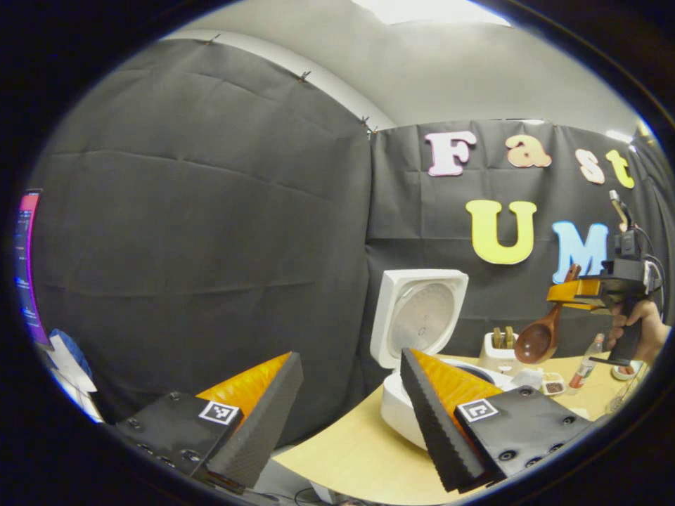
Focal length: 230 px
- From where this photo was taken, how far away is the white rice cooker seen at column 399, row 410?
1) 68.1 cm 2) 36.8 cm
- 2
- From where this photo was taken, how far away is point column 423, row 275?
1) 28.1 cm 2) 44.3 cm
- 2
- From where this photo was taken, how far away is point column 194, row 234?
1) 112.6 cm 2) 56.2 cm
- 2
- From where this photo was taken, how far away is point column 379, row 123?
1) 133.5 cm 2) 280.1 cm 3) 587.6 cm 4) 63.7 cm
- 2
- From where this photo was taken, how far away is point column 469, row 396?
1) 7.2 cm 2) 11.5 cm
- 1
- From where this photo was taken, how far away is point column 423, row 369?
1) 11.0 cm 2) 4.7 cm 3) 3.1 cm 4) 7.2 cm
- 1
